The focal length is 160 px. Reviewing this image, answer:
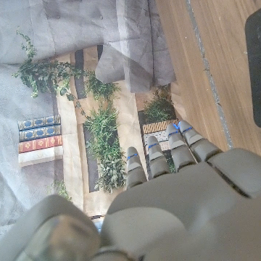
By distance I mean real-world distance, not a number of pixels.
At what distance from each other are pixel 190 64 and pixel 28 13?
25.21 inches

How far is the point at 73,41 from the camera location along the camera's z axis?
2.082 ft

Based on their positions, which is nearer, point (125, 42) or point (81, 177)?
point (81, 177)

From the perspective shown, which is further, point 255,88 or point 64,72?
point 64,72

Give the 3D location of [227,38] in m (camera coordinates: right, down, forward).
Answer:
(0.119, -0.104, 0.183)

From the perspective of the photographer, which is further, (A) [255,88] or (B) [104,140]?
(B) [104,140]

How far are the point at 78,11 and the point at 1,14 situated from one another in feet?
0.934

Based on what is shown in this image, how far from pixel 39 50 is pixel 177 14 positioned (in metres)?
0.525

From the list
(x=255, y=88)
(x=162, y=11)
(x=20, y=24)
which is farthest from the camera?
(x=20, y=24)

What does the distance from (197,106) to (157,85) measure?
203mm

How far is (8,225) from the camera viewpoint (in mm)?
538

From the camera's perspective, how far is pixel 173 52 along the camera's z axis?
1.557 feet

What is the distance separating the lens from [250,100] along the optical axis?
163 mm

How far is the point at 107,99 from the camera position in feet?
1.775

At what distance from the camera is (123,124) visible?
0.525 m

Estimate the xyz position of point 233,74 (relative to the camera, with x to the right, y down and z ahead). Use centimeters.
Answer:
(12.9, -6.4, 18.5)

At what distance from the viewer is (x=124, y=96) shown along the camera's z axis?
0.532 metres

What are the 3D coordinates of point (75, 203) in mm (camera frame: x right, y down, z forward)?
(-160, 203, 516)

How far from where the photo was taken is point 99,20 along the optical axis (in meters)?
0.611

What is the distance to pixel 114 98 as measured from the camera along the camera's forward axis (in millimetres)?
537

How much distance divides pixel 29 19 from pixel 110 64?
13.62 inches

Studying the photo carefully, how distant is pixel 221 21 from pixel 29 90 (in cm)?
60.0

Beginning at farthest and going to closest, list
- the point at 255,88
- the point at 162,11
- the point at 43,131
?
the point at 43,131 → the point at 162,11 → the point at 255,88
